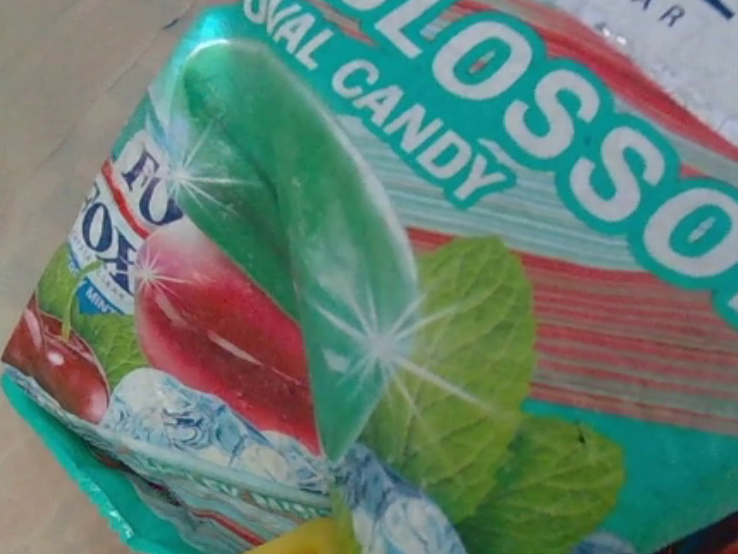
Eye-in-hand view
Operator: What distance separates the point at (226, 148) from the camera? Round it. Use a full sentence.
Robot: The point at (226, 148) sits 8cm from the camera.
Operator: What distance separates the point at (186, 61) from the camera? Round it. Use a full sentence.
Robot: The point at (186, 61) sits 8cm from the camera.
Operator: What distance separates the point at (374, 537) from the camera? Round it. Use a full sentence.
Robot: The point at (374, 537) sits 6cm from the camera.
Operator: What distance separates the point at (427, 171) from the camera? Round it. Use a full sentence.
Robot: The point at (427, 171) sits 6cm from the camera.
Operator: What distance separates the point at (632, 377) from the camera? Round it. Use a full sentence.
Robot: The point at (632, 377) sits 5cm from the camera.
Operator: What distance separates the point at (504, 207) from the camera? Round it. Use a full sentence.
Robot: The point at (504, 207) sits 6cm from the camera.
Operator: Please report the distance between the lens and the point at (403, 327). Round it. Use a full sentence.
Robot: The distance from the camera to the point at (403, 327) is 6cm.
